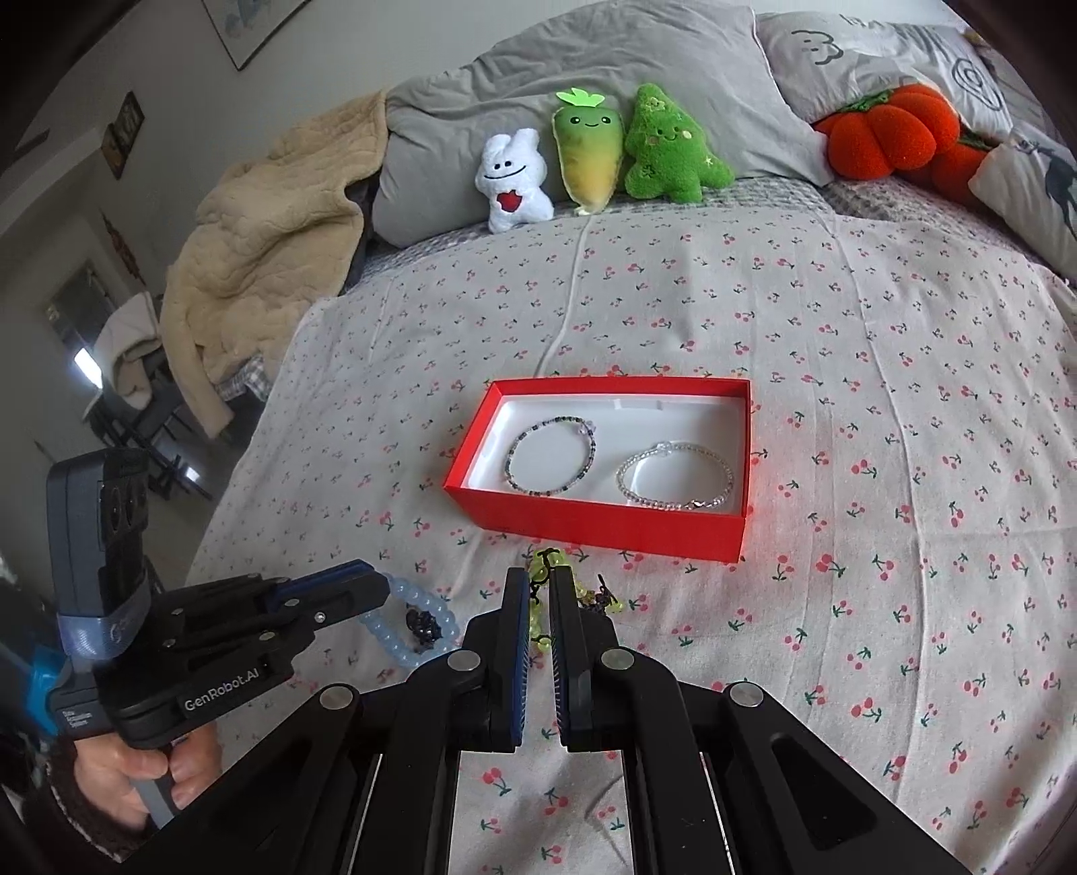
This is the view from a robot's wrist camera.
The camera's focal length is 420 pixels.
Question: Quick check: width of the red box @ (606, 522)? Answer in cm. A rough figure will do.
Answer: 11 cm

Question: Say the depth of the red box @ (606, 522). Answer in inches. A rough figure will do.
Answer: 9 in

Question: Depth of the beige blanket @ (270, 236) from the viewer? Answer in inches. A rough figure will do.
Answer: 27 in

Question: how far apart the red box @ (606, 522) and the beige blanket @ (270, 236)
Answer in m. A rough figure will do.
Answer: 0.97 m

